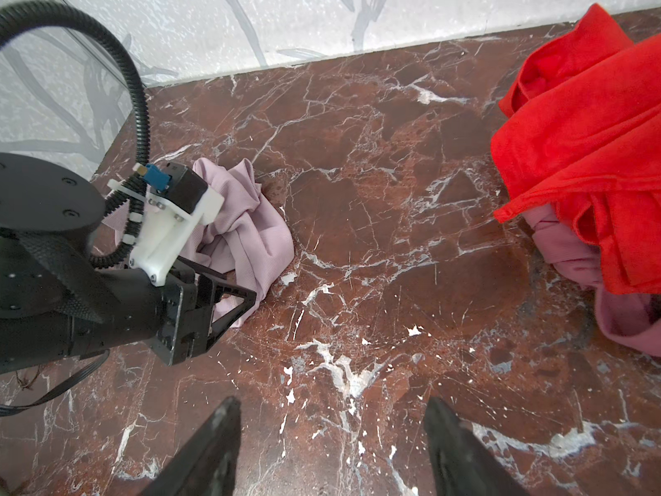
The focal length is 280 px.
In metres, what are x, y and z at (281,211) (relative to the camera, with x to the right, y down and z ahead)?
(-0.069, -0.047, 0.392)

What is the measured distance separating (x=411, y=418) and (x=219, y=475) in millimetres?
217

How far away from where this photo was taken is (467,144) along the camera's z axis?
0.34 meters

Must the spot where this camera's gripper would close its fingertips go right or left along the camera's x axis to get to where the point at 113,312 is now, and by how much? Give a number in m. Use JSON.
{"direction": "left", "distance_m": 0.144}

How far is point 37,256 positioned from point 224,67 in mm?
612

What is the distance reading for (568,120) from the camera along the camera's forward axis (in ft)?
0.70

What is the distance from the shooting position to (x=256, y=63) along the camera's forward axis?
57.8 cm

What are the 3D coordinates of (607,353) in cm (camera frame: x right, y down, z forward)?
(22.1, 7.9, 22.3)

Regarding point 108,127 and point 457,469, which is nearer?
point 457,469

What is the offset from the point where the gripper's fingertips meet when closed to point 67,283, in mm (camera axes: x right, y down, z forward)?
(-141, -33, 56)

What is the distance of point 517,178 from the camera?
234 millimetres

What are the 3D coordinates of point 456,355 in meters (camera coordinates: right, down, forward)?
(0.116, 0.092, 0.257)

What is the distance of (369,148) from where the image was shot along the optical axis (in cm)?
38.2

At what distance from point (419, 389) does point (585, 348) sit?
138mm

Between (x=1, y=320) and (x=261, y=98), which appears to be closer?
(x=1, y=320)

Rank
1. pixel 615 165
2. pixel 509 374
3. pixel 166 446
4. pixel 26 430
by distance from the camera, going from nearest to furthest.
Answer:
pixel 615 165 < pixel 509 374 < pixel 166 446 < pixel 26 430

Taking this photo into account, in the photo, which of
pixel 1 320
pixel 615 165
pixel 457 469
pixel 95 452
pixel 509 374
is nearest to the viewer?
pixel 457 469

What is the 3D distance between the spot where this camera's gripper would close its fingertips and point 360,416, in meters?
0.20

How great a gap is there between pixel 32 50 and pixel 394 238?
79.7 cm

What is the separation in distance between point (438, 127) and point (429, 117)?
0.02 metres

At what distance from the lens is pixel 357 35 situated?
47.6 centimetres

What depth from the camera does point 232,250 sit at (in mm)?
371

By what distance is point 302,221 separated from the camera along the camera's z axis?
37.3 cm

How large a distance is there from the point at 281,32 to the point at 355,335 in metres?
0.51

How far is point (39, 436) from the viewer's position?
38.1 cm

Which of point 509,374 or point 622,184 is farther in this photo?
point 509,374

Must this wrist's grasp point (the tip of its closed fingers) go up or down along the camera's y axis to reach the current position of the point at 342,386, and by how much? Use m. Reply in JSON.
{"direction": "down", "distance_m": 0.079}
